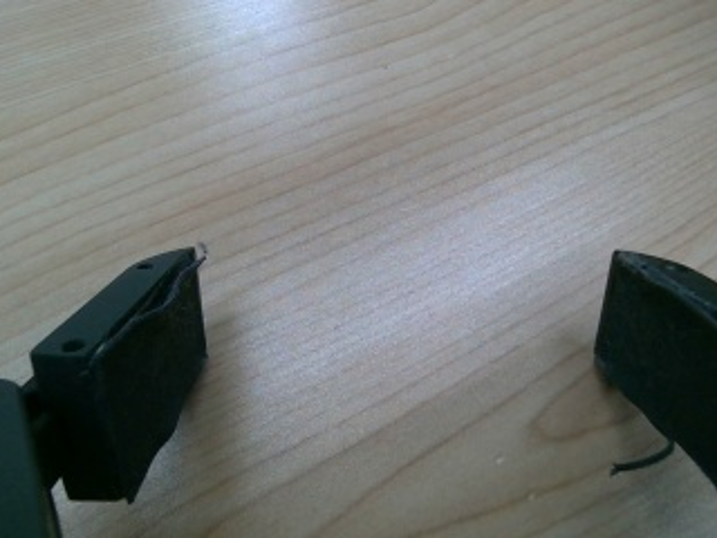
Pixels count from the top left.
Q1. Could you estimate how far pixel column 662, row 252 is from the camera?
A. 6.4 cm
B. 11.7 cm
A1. B

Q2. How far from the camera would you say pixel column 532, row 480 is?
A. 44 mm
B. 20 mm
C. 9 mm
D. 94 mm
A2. D

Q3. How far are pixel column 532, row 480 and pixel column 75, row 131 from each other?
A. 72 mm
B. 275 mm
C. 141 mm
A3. C

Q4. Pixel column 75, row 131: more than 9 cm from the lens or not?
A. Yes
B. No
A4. A

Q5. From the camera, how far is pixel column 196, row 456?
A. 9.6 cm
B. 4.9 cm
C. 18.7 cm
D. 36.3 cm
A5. A

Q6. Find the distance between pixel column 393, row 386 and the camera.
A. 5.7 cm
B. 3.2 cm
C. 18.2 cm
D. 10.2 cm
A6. D

